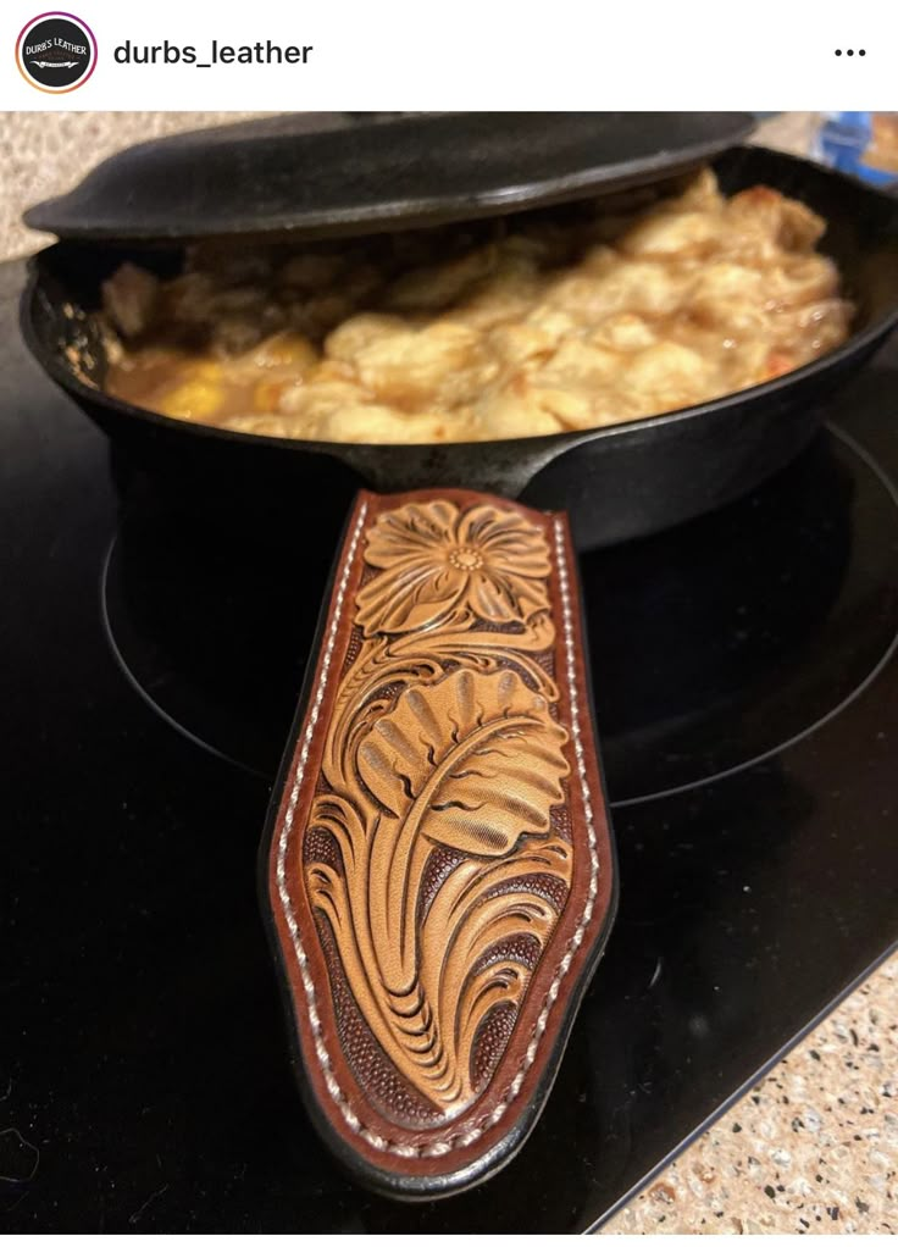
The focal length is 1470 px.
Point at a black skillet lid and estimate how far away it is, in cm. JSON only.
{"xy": [375, 172], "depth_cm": 51.7}
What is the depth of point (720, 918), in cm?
44.5
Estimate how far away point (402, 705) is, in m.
0.41
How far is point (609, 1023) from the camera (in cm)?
42.0
